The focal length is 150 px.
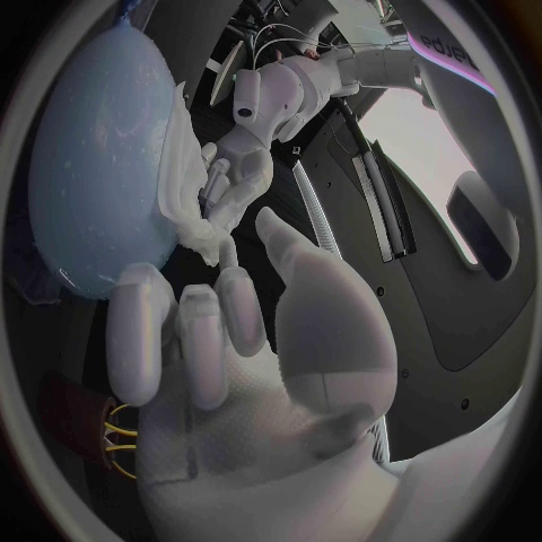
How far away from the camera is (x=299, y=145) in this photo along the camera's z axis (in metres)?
2.46

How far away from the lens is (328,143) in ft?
6.72

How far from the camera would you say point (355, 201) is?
1.58m

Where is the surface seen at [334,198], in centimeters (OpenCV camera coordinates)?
(90.8, -77.8, 182.5)

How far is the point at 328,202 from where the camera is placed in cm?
189.9

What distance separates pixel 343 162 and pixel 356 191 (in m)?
0.49

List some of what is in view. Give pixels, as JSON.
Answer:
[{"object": "pale blue balloon", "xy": [96, 169]}, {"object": "white sheet mask", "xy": [186, 198]}]

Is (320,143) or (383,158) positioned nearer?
(383,158)

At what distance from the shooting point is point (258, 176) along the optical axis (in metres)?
0.17

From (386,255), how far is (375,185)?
217 mm

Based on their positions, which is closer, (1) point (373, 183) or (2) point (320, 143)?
(1) point (373, 183)

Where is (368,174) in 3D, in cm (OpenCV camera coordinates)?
(40.0, -30.3, 47.2)

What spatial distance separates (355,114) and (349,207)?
1341 mm

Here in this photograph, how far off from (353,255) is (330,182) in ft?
3.20

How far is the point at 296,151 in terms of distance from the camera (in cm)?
247.4

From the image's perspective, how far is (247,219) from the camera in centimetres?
103.0

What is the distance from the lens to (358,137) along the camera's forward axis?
463mm
